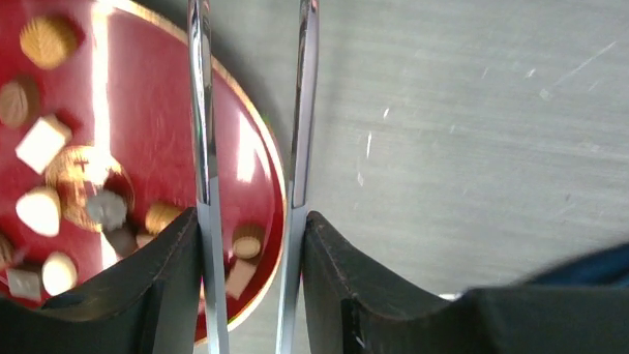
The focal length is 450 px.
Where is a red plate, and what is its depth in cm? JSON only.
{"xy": [117, 92], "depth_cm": 30.3}
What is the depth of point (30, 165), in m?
0.315
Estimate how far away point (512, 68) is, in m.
0.268
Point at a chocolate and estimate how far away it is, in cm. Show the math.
Pixel: (19, 92)
Opposite edges: (18, 78), (18, 126)
Span in pixels = 126 - 78 = 48 px
True span ≈ 3.3 cm
Depth = focal length × true span / span in pixels = 450 × 3.3 / 48 = 30.9 cm
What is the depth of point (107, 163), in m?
0.328
